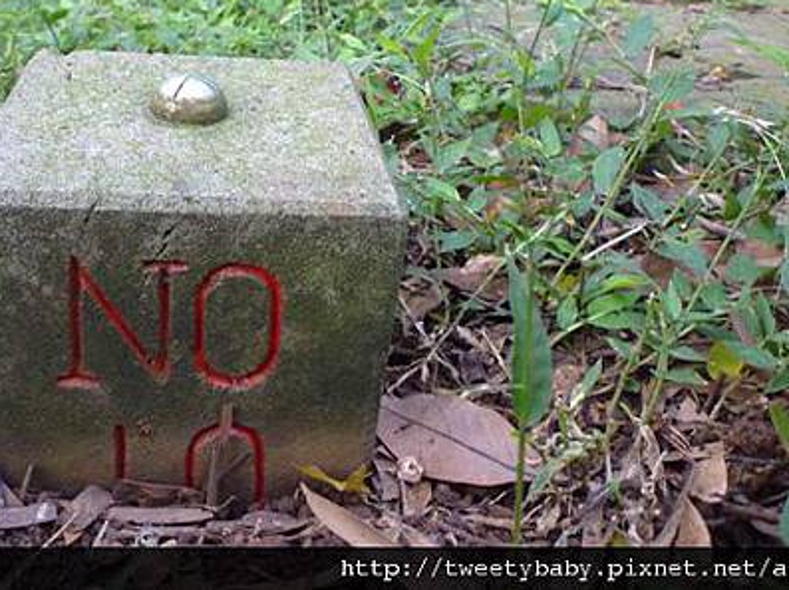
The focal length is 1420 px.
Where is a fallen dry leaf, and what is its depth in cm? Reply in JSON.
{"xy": [450, 438], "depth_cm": 45.4}
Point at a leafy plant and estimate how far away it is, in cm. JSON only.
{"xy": [527, 376], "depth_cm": 38.1}
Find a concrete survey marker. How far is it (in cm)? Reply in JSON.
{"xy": [179, 275], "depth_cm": 41.4}
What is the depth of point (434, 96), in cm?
56.7
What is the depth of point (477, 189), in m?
0.515
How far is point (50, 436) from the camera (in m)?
0.433
